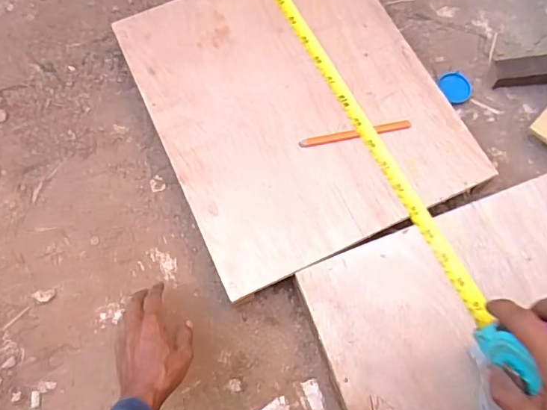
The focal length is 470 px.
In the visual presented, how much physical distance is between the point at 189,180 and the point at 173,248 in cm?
10.8

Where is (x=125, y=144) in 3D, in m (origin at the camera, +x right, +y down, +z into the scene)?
(-0.231, -0.095, 0.749)

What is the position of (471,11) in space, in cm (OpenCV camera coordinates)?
(35.2, -34.3, 81.0)

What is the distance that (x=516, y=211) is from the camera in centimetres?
62.5

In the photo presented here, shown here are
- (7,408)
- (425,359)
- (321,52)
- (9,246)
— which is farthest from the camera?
(9,246)

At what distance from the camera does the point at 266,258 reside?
615mm

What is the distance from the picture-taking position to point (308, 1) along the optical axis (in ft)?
2.482

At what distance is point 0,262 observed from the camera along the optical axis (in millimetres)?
695

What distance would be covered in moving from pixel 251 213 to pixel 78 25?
487 mm

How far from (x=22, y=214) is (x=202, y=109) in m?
0.308

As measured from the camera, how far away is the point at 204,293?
26.32 inches

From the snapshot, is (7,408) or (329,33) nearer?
(7,408)

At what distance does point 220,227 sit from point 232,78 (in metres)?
0.238

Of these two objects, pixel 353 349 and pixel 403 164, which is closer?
pixel 353 349

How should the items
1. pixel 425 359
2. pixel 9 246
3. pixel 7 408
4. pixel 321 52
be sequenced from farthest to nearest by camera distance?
pixel 9 246 > pixel 7 408 > pixel 425 359 > pixel 321 52

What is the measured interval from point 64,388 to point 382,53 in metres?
0.652

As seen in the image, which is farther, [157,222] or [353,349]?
[157,222]

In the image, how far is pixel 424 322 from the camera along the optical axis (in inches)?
23.03

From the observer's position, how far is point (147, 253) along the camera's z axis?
695 millimetres

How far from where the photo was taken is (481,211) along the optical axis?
0.625m

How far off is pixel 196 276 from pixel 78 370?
195 millimetres

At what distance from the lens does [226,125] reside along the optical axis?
687mm

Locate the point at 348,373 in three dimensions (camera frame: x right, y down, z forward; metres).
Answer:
(0.092, 0.204, 0.570)
